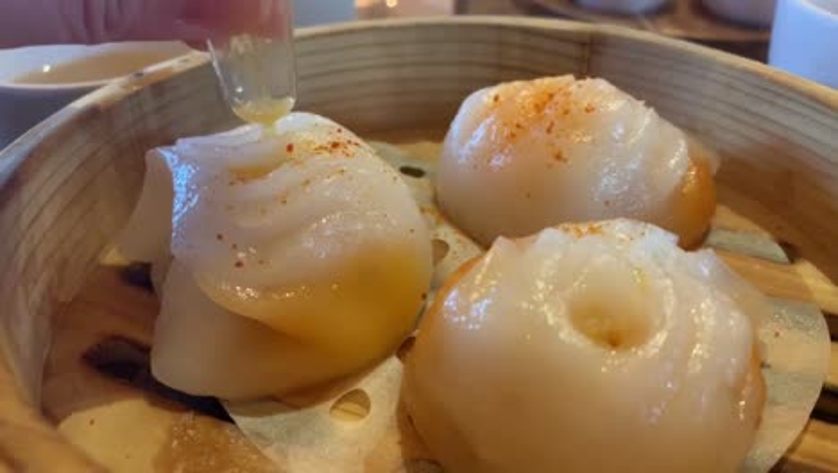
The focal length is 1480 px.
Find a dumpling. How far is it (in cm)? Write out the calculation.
Pixel: (276, 257)
Opposite edges: (129, 257), (427, 228)
Size in pixels = √((427 - 129)² + (257 - 228)²) = 299 px
Physical size ≈ 5.2 cm
Depth = focal length · physical size / size in pixels = 1480 · 5.2 / 299 = 25.7 cm
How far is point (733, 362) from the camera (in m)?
0.23
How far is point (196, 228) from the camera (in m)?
0.26
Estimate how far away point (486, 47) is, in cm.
33.7
